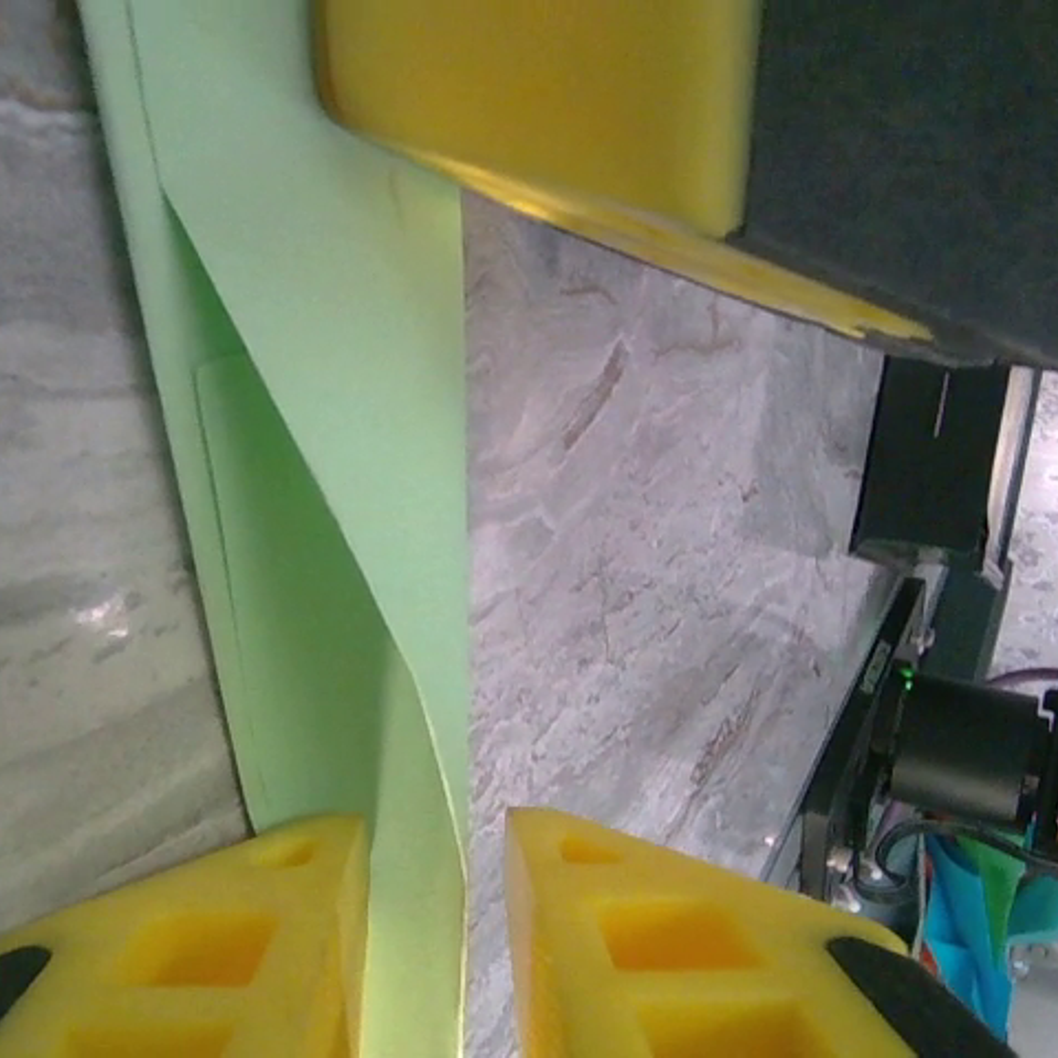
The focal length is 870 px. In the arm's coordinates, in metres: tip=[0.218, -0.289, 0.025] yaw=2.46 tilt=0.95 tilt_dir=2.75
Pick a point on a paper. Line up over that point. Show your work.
Paper: pixel (298, 254)
Spot straight below the gripper: (405, 845)
Error right in the picture ≈ -0.009 m
Error up in the picture ≈ 0.062 m
Picture right, in the arm's axes = (cos(yaw), sin(yaw)) = (cos(2.46), sin(2.46)) = (-0.777, 0.630)
Picture up, in the arm's axes = (-sin(yaw), cos(yaw)) = (-0.630, -0.777)
Move = error right * picture right + error up * picture up = -0.009 * (-0.777, 0.630) + 0.062 * (-0.630, -0.777) = (-0.032, -0.054) m
Goal = tip + move = (0.218, -0.289) + (-0.032, -0.054) = (0.186, -0.343) m
Length of the move = sqrt((-0.032)^2 + (-0.054)^2) = 0.063 m
Lined up before the move (within 0.02 m)? 0.063 >= 0.02, so no
